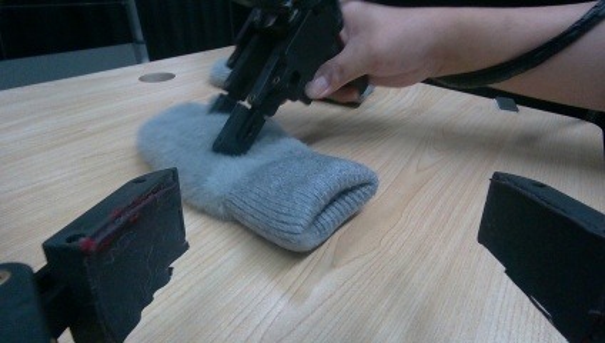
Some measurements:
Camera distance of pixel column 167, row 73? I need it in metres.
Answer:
approximately 0.469 metres
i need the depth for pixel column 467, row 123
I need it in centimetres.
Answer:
approximately 34.3 centimetres
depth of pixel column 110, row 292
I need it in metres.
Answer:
approximately 0.063 metres
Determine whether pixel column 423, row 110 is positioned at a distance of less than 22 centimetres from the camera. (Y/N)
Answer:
N
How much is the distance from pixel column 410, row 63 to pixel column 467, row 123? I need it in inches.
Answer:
approximately 5.7 inches
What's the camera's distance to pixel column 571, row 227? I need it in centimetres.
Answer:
approximately 6.5 centimetres
